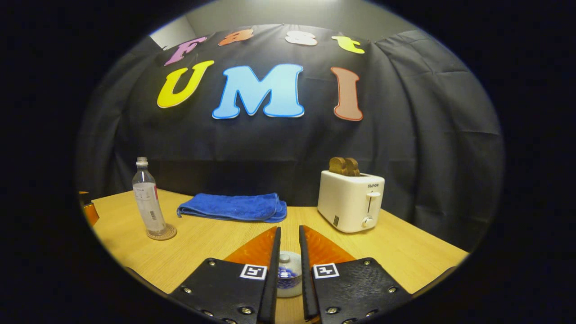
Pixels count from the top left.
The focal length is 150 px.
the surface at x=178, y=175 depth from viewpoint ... 50.3 cm.
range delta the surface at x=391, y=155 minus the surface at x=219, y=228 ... 20.4 cm.
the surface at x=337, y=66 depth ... 51.7 cm.
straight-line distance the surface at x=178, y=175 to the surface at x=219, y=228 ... 38.1 cm.
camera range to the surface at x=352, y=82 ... 52.8 cm.
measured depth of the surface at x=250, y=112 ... 49.5 cm.
